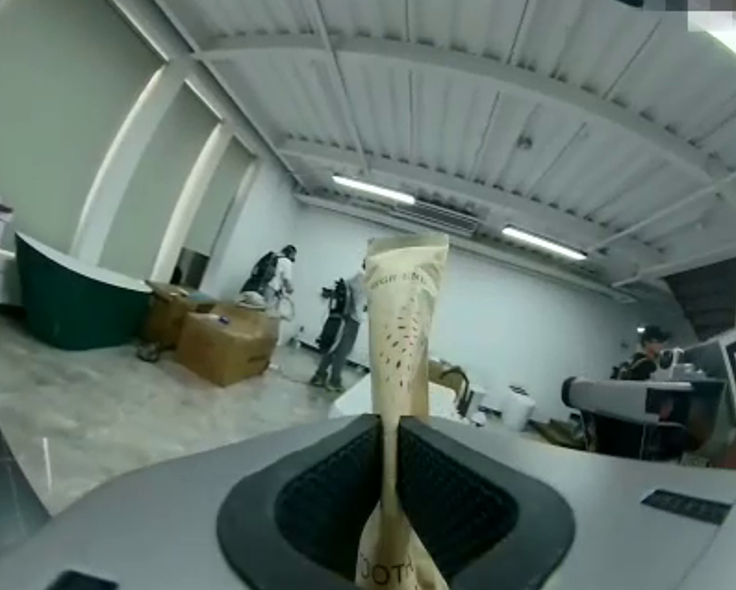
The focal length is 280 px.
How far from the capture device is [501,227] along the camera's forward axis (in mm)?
4187

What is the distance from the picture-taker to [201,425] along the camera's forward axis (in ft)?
5.480

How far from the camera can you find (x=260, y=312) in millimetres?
2875

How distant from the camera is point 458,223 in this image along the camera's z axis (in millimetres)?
4192

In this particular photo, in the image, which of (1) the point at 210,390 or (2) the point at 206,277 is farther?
(2) the point at 206,277

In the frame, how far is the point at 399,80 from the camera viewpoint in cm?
208.4

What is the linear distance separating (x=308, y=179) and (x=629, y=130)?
464.3 centimetres

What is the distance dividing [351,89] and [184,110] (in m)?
1.963

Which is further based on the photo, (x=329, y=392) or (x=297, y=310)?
(x=297, y=310)

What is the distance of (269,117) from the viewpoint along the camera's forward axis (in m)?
3.403

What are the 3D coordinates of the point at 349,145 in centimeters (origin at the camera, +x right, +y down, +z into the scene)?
(-27.8, -205.9, 356.4)

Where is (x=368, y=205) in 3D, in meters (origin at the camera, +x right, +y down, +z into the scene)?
(-0.011, -1.632, 4.918)

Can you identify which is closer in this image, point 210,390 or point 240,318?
point 210,390

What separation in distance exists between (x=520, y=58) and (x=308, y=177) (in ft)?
13.037

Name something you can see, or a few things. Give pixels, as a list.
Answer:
- tube (403, 338)

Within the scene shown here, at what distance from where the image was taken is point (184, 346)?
2.440 meters

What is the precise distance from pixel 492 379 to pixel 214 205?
17.047ft

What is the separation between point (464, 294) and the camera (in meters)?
4.708
